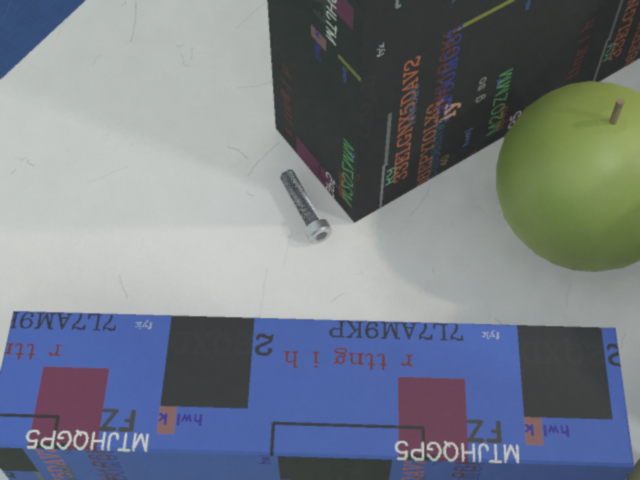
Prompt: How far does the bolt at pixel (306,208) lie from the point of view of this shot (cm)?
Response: 37.3 cm

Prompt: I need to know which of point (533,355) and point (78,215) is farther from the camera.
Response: Point (78,215)

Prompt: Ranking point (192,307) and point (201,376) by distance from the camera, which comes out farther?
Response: Point (192,307)

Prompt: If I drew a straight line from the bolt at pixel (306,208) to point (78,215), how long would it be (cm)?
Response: 8.5 cm

